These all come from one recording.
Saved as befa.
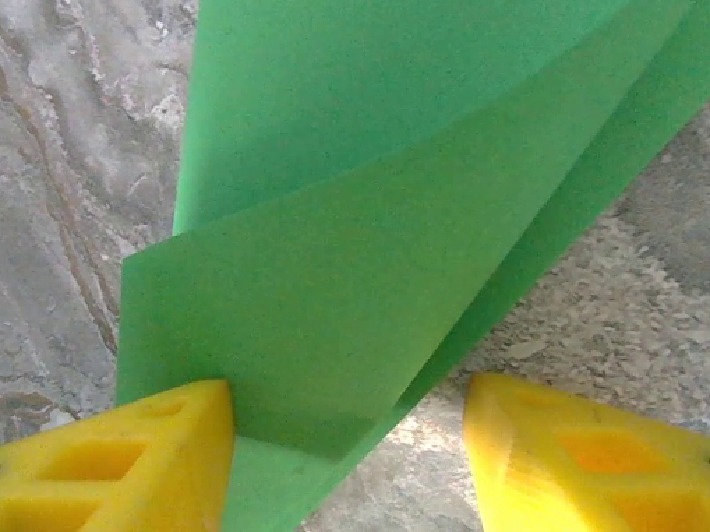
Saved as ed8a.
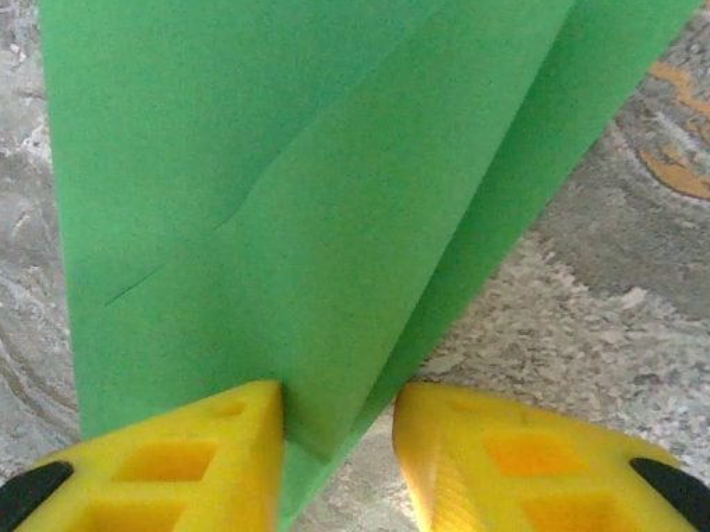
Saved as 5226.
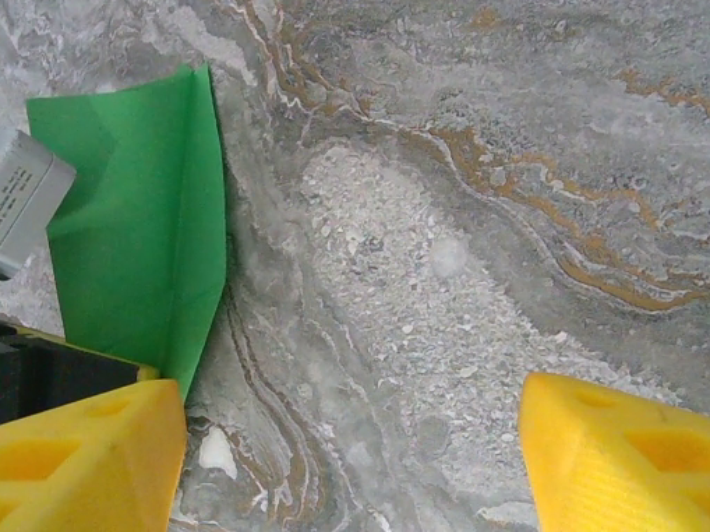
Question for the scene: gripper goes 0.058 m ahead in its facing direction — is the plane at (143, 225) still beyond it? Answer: Yep.
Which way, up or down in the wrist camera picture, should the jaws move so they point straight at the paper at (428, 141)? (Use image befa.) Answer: Up.
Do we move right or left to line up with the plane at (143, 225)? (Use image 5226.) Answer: Left.
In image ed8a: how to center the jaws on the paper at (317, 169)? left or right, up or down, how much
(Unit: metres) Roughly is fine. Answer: Left by 0.01 m, then up by 0.04 m.
